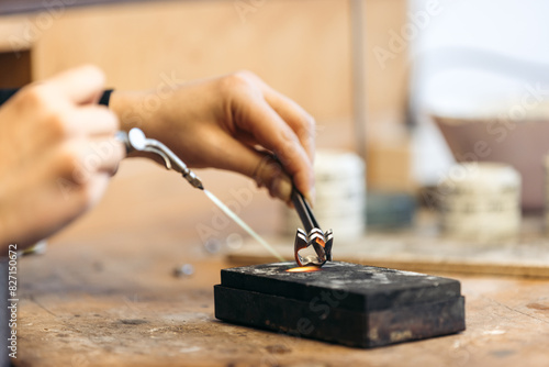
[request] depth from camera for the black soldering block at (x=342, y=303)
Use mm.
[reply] Somewhere near 731 mm.
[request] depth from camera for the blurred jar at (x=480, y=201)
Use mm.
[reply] Somewhere near 1108 mm.
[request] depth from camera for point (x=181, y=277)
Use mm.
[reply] Somewhere near 985 mm.
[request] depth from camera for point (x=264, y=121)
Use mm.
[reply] Somewhere near 878 mm.
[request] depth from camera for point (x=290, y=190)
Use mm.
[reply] Somewhere near 899 mm.
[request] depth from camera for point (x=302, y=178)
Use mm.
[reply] Somewhere near 888 mm.
